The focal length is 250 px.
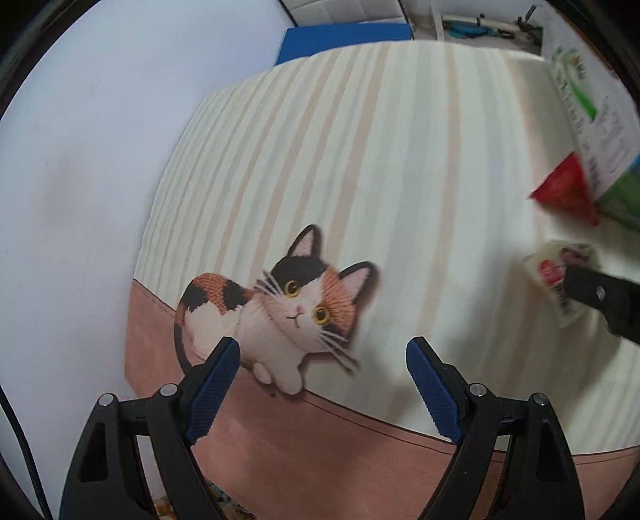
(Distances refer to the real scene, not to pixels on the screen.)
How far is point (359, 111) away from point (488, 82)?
0.18 m

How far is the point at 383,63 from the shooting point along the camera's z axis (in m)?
0.28

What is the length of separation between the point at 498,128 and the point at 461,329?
0.674 ft

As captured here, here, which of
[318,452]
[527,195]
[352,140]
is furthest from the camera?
[352,140]

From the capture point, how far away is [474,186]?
0.19m

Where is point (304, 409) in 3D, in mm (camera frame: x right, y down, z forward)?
(-21, 156, 230)

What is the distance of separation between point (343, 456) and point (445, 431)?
196 millimetres

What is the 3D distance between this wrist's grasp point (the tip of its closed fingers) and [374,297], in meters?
0.10

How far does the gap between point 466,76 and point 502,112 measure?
81 mm

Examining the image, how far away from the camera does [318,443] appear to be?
212 millimetres

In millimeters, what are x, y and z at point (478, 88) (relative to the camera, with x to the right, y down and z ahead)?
(185, -211, 197)

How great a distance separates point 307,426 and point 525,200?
0.31m

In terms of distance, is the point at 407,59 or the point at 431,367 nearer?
the point at 431,367

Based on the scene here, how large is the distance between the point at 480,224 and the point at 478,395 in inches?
6.55

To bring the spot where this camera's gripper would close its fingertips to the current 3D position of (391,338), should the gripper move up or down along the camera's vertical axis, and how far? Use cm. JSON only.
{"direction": "down", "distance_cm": 3.2}

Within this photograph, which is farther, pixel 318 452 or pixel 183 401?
pixel 318 452

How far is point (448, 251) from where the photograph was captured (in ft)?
0.64

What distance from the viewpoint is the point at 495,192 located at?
0.17 meters

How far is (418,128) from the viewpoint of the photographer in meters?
0.22

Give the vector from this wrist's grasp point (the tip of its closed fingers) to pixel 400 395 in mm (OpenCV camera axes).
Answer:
(68, 83, 60)

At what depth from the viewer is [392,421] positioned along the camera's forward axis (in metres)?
0.19

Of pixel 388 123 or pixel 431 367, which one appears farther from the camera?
pixel 388 123

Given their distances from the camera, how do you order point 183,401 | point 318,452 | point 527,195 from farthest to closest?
point 318,452
point 527,195
point 183,401

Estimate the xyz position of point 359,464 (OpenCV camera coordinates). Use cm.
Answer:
(3.5, 20.2, 18.6)

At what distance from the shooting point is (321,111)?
0.30 metres

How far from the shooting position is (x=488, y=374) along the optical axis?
0.16m

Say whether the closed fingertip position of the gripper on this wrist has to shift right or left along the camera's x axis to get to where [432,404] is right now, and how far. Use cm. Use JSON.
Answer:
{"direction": "right", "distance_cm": 4.1}
